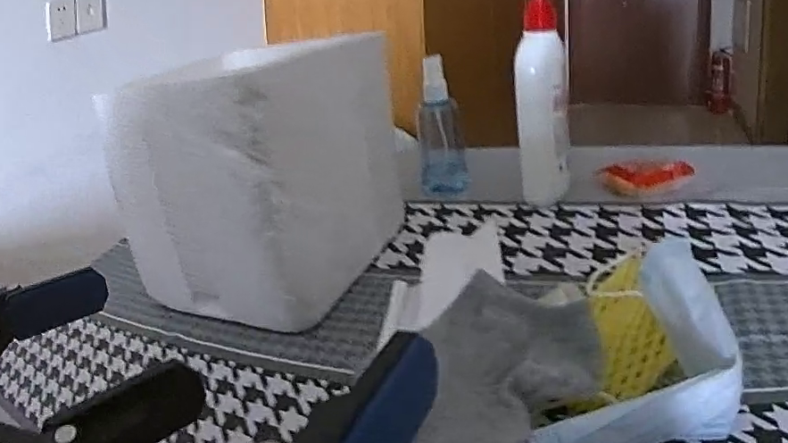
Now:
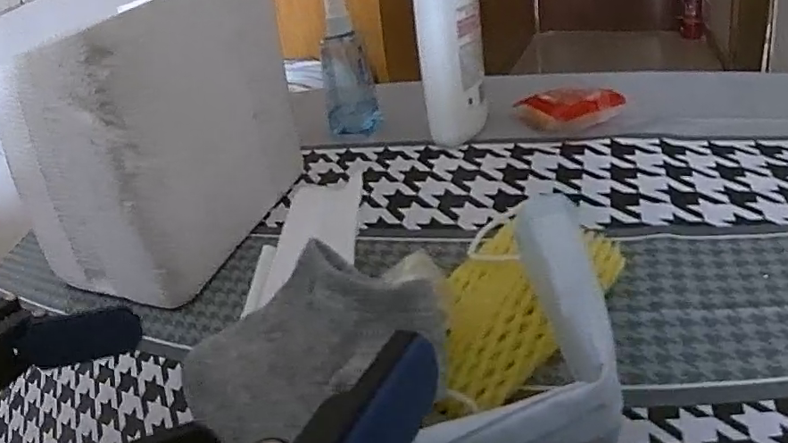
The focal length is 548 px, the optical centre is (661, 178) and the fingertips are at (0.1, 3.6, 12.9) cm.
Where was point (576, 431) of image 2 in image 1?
[710, 409]
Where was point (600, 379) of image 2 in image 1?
[729, 369]
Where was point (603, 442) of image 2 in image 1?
[724, 423]
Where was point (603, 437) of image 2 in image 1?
[724, 419]
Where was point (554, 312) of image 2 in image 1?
[684, 326]
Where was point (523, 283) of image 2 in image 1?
[643, 311]
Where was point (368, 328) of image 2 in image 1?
[536, 339]
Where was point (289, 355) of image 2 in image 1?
[461, 360]
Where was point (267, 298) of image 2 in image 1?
[428, 319]
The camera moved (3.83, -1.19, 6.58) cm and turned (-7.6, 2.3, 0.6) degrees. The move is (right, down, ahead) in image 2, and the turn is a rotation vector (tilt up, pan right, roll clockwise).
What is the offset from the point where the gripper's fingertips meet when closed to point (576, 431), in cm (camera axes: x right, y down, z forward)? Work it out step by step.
Same point in image 1: (710, 409)
Lens distortion: too large to triangulate
Estimated depth ~ 15.3 cm
Right of the camera ~ -2.6 cm
Down from the camera ~ 7.7 cm
Offset = (right, down, depth) - fingertips = (-2.6, 7.7, 15.3) - (0.1, 3.6, 12.9) = (-2.7, 4.1, 2.4) cm
Between the fingers? no
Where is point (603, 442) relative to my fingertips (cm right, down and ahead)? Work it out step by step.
Same point in image 1: (724, 423)
Lens distortion: large, but it has little effect on this depth
Without the rotation = (724, 423) rotated by (7.6, -2.3, -0.6) degrees = (701, 339)
Shift in y = 339 - 442 = -103 px
Pixels from centre = 339 - 178 = 161 px
Depth = (focal length * move down - pixels from centre * move ahead) / shift = (548 * (-1.19) - 161 * 6.58) / (-103) = (-652.12 - 1059.38) / (-103) = -1711.5 / (-103) = 16.6 cm
Right of the camera ~ -1.9 cm
Down from the camera ~ 8.7 cm
Offset = (right, down, depth) - fingertips = (-1.9, 8.7, 16.6) - (0.1, 3.6, 12.9) = (-2.0, 5.1, 3.7) cm
Between the fingers? no
